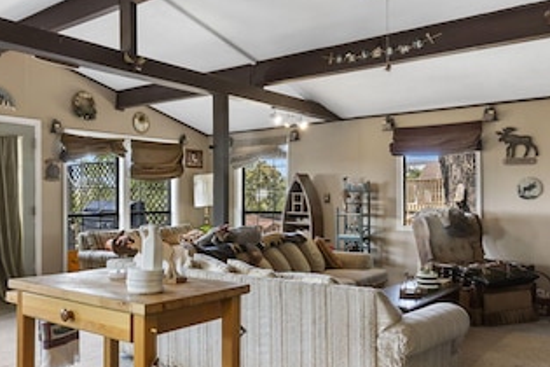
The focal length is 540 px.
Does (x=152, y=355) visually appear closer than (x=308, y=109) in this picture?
Yes

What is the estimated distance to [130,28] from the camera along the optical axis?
3.98 m

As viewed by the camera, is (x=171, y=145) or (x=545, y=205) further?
(x=171, y=145)

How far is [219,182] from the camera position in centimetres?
554

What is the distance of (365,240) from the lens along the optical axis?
7.33 meters

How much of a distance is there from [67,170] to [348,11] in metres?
3.86

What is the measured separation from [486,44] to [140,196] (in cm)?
485

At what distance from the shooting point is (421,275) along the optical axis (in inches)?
186

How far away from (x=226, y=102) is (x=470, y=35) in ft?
7.61

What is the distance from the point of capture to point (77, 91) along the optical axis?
21.4ft

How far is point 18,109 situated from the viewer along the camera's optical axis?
5.80 metres

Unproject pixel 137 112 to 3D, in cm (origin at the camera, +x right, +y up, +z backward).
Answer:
(-195, 99, -736)

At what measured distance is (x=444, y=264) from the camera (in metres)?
5.70

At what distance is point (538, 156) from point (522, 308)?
1.82m

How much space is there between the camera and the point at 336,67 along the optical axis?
5.49 m

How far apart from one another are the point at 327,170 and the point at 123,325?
6498 millimetres

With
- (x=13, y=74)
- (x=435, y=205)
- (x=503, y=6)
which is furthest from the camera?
(x=435, y=205)

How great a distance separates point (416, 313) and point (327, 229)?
486 centimetres

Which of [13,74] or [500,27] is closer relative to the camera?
[500,27]

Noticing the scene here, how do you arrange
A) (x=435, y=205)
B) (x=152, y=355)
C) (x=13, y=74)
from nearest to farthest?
(x=152, y=355) → (x=13, y=74) → (x=435, y=205)

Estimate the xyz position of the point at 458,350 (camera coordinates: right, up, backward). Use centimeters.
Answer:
(106, -98, -327)

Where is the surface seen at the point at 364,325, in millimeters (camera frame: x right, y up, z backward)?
(434, -713, -2728)

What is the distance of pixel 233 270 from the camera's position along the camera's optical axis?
3270 millimetres
